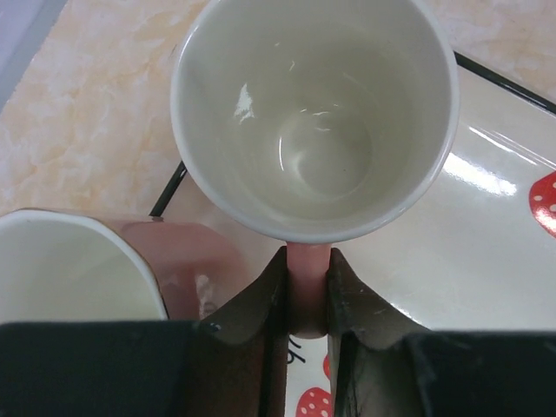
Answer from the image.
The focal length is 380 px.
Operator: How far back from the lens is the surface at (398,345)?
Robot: 3.9 cm
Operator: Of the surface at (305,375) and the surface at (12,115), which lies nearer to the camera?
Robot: the surface at (305,375)
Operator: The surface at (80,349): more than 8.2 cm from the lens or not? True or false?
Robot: false
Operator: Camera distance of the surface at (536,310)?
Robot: 18.0 cm
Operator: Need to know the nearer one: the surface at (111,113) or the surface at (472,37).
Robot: the surface at (472,37)
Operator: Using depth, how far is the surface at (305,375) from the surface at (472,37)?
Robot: 20.7 cm
